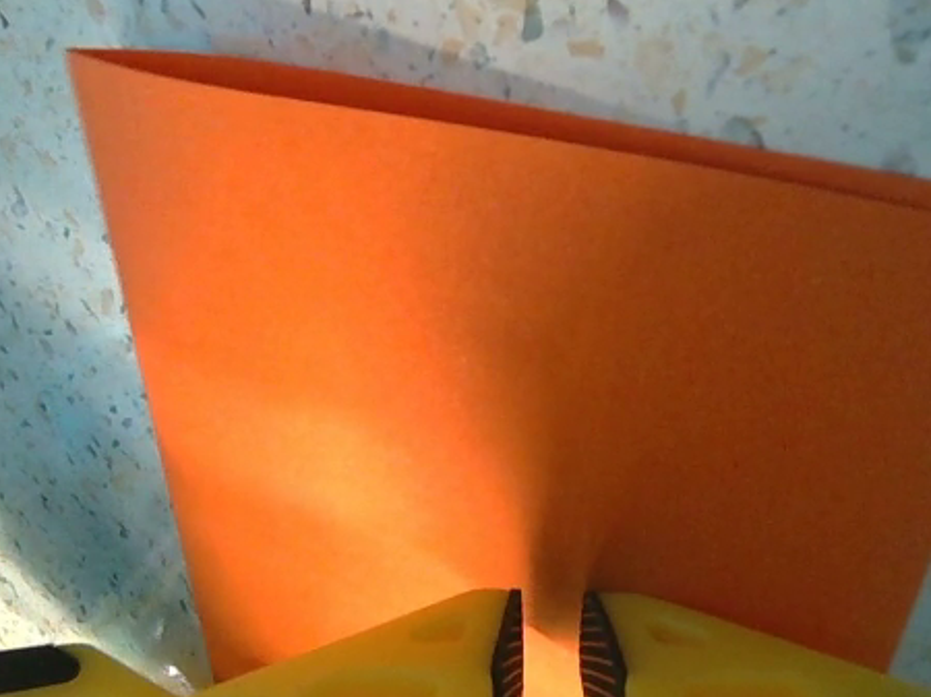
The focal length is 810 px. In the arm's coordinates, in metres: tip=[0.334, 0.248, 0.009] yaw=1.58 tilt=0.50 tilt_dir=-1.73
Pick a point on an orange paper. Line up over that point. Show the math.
Orange paper: at (466, 340)
Spot straight below the gripper: (558, 625)
Gap right in the picture: about -0.010 m
Gap up in the picture: about 0.035 m
Picture right, in the arm's axes = (cos(yaw), sin(yaw)) = (cos(1.58), sin(1.58)) = (-0.009, 1.000)
Picture up, in the arm's axes = (-sin(yaw), cos(yaw)) = (-1.000, -0.009)
Move = gap right * picture right + gap up * picture up = -0.010 * (-0.009, 1.000) + 0.035 * (-1.000, -0.009) = (-0.035, -0.010) m
New position = tip + move = (0.334, 0.248) + (-0.035, -0.010) = (0.299, 0.238) m
Distance to move = sqrt((-0.035)^2 + (-0.010)^2) = 0.036 m
Lined up to begin with (within 0.02 m)? 0.036 >= 0.02, so no
